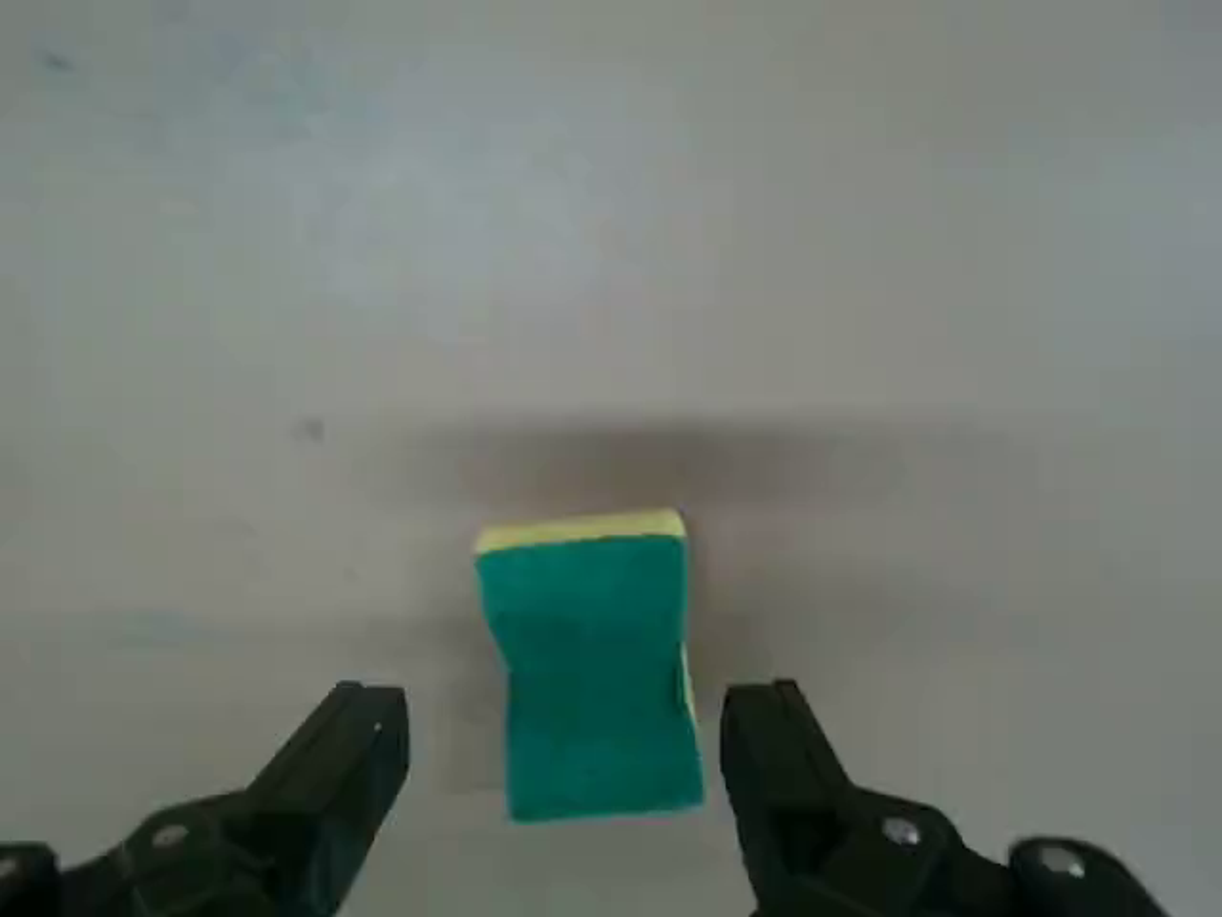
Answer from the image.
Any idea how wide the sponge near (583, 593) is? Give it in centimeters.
5.8 centimeters.
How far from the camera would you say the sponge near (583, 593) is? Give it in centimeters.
23.6 centimeters.
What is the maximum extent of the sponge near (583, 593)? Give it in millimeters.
100 millimeters.
